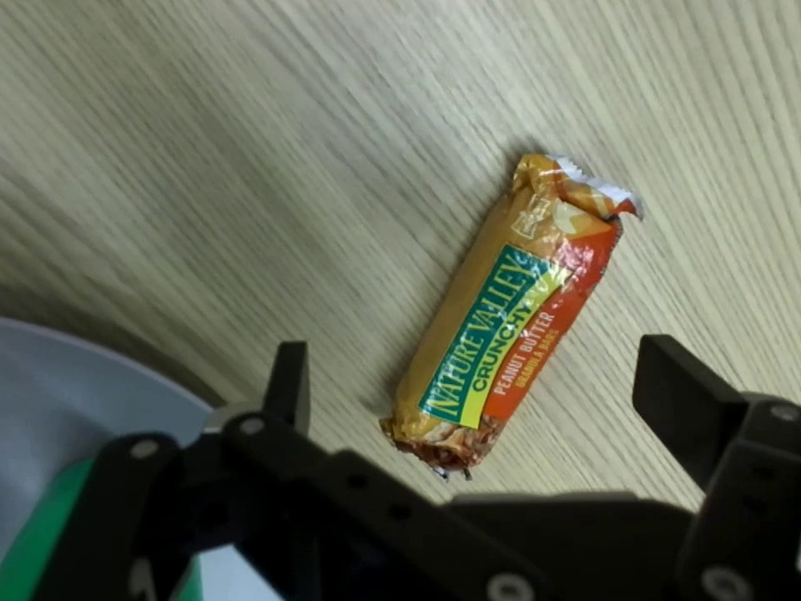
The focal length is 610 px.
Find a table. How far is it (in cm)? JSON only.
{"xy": [220, 168], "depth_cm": 19.5}
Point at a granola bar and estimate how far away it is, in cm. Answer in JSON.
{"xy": [503, 325], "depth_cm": 20.5}
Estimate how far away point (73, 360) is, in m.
0.20
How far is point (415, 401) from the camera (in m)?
0.22
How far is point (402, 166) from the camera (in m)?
0.20
